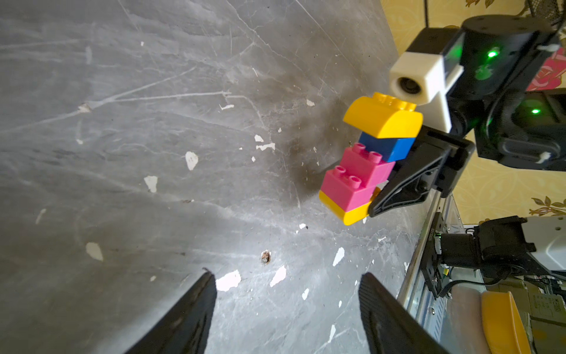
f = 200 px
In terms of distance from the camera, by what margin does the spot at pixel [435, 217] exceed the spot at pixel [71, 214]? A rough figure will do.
roughly 37 cm

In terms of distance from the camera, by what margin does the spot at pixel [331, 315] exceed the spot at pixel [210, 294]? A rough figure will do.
roughly 12 cm

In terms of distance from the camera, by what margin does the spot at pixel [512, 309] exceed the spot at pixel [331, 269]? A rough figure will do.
roughly 32 cm

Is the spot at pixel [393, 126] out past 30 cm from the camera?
nope

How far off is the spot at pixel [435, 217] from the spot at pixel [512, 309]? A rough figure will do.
roughly 36 cm

